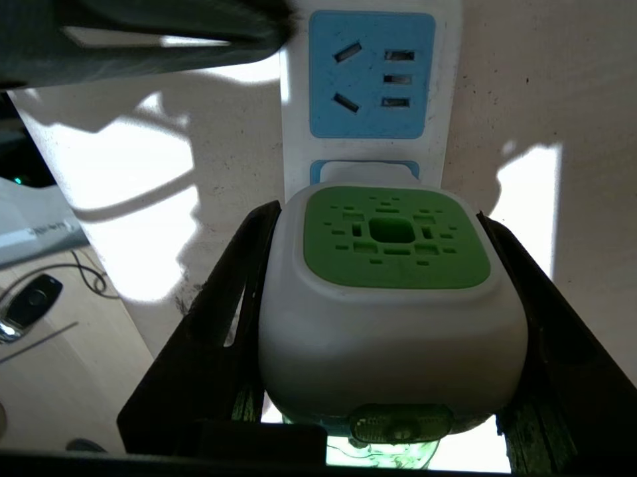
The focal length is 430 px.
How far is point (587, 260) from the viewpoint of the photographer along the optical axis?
19.2cm

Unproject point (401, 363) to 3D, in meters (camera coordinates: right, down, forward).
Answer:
(0.014, 0.021, 0.071)

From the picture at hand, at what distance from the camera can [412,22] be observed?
0.457 ft

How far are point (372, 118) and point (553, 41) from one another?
70 millimetres

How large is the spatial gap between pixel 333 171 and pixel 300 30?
0.048 m

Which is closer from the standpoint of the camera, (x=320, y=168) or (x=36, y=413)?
(x=320, y=168)

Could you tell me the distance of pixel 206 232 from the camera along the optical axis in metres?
0.190

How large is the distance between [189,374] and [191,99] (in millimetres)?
116

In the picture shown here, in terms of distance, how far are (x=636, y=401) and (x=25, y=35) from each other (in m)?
0.127

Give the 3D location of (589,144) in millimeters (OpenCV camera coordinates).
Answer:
(107, -37, 163)

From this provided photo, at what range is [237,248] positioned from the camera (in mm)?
99

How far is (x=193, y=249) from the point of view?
19.5 cm

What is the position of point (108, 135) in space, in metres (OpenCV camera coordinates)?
(-0.080, -0.039, 0.168)

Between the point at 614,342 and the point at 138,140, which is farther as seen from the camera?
the point at 614,342

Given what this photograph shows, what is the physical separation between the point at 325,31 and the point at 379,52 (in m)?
0.019

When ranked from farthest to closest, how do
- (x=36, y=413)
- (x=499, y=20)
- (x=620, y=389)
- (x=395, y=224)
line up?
1. (x=36, y=413)
2. (x=499, y=20)
3. (x=395, y=224)
4. (x=620, y=389)

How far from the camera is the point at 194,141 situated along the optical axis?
6.59 inches

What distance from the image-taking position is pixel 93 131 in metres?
0.168

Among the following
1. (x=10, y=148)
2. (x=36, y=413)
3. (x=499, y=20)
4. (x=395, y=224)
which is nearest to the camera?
(x=395, y=224)

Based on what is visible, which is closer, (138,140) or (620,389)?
(620,389)

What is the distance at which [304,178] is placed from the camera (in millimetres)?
171

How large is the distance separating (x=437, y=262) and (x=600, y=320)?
0.180m

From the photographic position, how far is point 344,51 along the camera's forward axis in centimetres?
13.7
